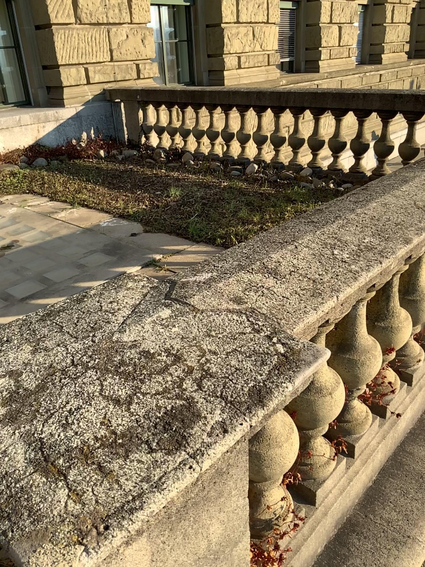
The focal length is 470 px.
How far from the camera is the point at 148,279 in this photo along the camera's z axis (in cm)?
100

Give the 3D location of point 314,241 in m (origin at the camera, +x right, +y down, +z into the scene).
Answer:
(0.25, -0.09, 1.16)

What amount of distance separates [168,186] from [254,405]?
423 cm

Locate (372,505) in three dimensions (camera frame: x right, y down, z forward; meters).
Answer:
(0.59, 0.83, 1.72)

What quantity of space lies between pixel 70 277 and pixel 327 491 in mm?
2007

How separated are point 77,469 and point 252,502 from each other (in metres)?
0.86

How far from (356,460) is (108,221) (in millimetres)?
2828

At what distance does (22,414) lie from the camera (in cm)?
65

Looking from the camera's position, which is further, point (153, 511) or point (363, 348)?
point (363, 348)

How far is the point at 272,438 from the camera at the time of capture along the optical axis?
1.21 metres

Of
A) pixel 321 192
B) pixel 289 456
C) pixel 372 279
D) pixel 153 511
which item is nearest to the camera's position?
pixel 153 511

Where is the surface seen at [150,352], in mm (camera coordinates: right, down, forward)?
(-99, 121, 762)

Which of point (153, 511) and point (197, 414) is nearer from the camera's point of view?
point (153, 511)

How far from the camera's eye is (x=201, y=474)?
58 cm

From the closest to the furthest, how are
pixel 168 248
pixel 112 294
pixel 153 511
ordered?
pixel 153 511 < pixel 112 294 < pixel 168 248

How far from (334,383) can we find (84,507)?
112 cm

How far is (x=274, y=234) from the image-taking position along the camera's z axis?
119cm

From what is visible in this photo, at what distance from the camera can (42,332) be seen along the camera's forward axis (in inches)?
33.1

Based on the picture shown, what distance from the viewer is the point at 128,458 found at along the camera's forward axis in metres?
0.57

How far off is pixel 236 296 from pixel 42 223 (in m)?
3.34

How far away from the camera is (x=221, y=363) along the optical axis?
740 millimetres

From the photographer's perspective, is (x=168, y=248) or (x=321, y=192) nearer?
(x=168, y=248)

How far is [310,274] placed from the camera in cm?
102
